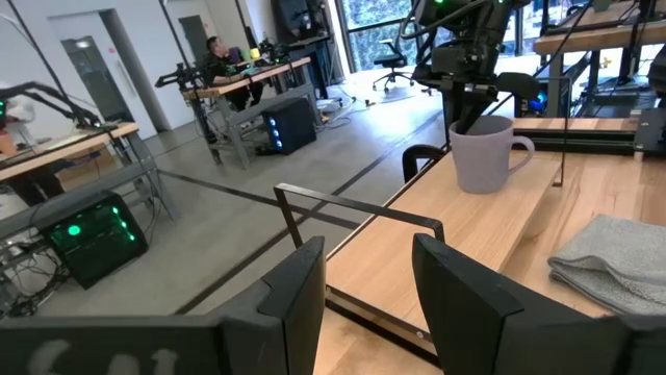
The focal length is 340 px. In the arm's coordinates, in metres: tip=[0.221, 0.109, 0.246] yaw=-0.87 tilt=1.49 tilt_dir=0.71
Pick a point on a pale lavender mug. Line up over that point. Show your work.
Pale lavender mug: at (482, 146)
Where the gripper would land: below the picture
Offset right in the picture ≈ 0.180 m
Offset up in the picture ≈ 0.370 m
Picture right, in the arm's axes = (cos(yaw), sin(yaw)) = (cos(-0.87), sin(-0.87)) = (0.645, -0.764)
Picture up, in the arm's axes = (-sin(yaw), cos(yaw)) = (0.764, 0.645)
Move = offset right × picture right + offset up × picture up = 0.180 × (0.645, -0.764) + 0.370 × (0.764, 0.645) = (0.399, 0.101) m
New position = tip + move = (0.221, 0.109) + (0.399, 0.101) = (0.620, 0.210) m
Length of the move = √(0.399² + 0.101²) = 0.412 m
Already lined up (within 0.02 m)? 0.412 ≥ 0.02, so no
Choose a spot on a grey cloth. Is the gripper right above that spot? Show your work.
Grey cloth: at (609, 261)
Where the gripper would land: below the picture
Offset right in the picture ≈ 0.253 m
Offset up in the picture ≈ 0.207 m
Picture right, in the arm's axes = (cos(yaw), sin(yaw)) = (cos(-0.87), sin(-0.87)) = (0.645, -0.764)
Picture up, in the arm's axes = (-sin(yaw), cos(yaw)) = (0.764, 0.645)
Move = offset right × picture right + offset up × picture up = 0.253 × (0.645, -0.764) + 0.207 × (0.764, 0.645) = (0.321, -0.060) m
New position = tip + move = (0.221, 0.109) + (0.321, -0.060) = (0.542, 0.049) m
Length of the move = √(0.321² + (-0.060)²) = 0.327 m
Lined up (within 0.02 m)? 0.327 ≥ 0.02, so no
